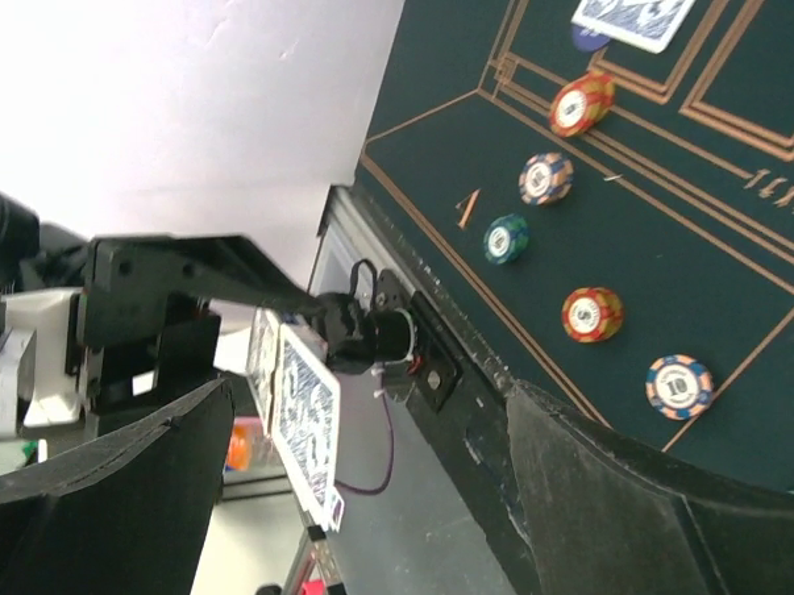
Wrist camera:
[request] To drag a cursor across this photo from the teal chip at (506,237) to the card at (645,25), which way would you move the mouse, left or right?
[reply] right
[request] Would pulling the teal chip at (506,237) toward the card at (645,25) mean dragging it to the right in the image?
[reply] yes
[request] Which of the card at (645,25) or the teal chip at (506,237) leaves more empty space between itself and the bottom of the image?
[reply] the card
